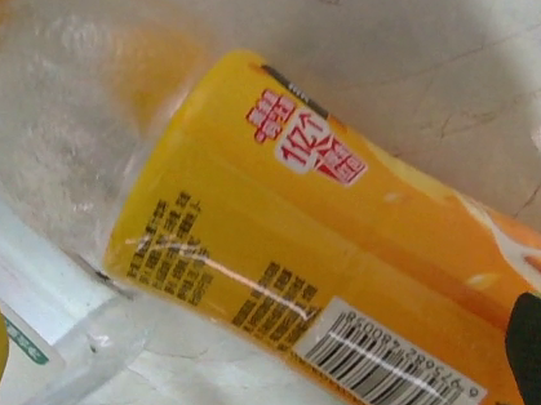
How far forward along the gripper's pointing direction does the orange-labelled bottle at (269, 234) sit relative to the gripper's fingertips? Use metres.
0.01 metres

